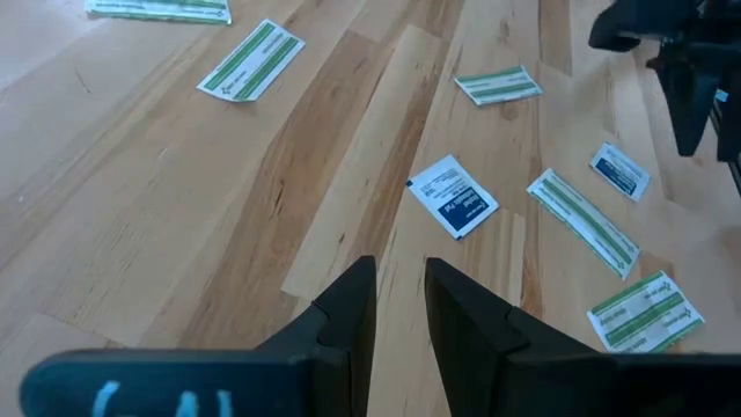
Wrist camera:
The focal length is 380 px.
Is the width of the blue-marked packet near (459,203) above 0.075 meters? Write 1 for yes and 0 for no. 0
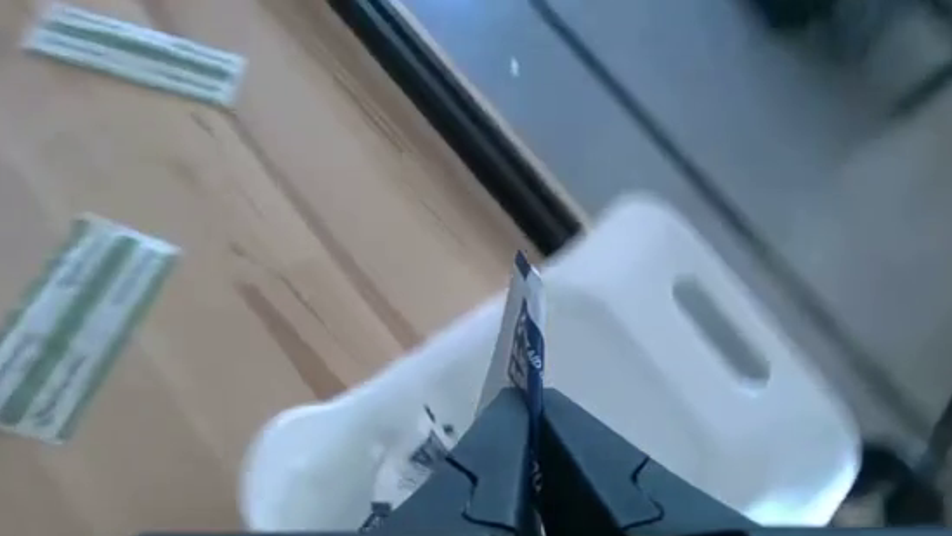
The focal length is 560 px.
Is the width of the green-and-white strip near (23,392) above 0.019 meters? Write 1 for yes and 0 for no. 1
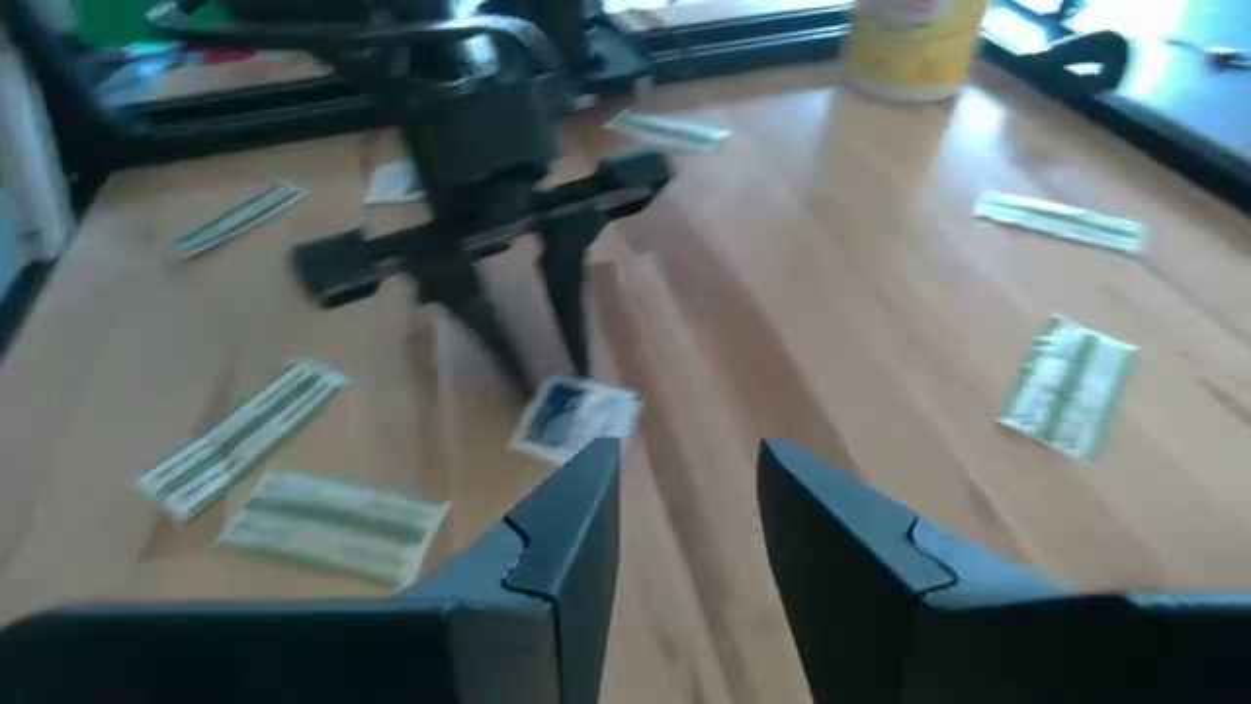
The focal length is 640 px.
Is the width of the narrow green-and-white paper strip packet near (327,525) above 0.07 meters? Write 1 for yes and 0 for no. 0
